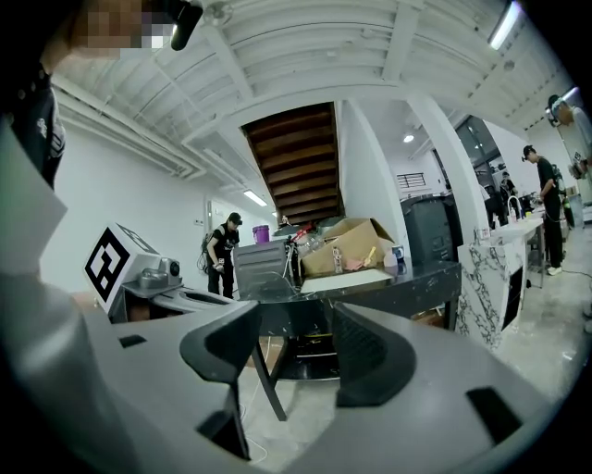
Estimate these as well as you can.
1. How far back from the lens is the bottle at (392, 259)?
(A) 0.2 metres (B) 0.4 metres (C) 0.7 metres (D) 0.1 metres
C
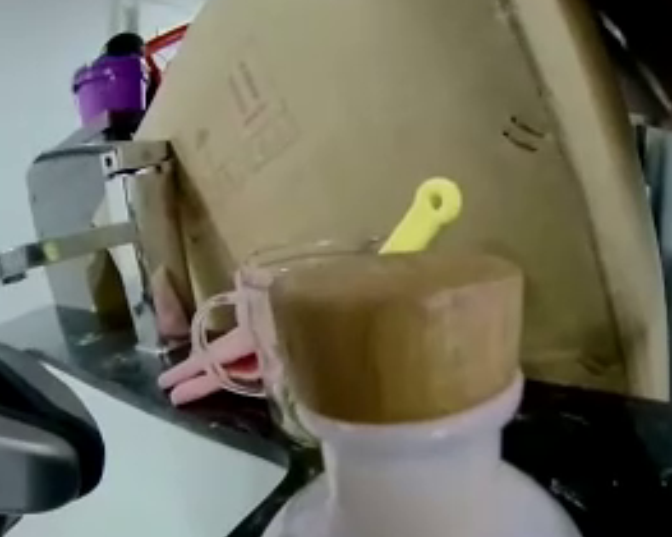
2. How far back from the lens is the spot at (200, 75)?
(A) 0.3 metres (B) 0.2 metres (C) 0.4 metres (D) 0.1 metres
A
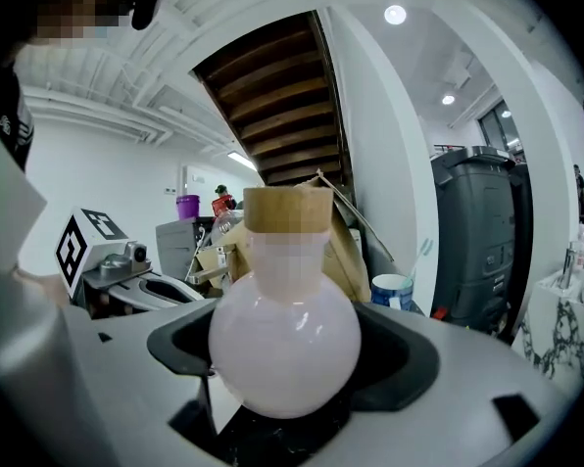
3. How far back from the lens is the white wall at (386, 157)?
(A) 0.4 metres (B) 0.6 metres
B
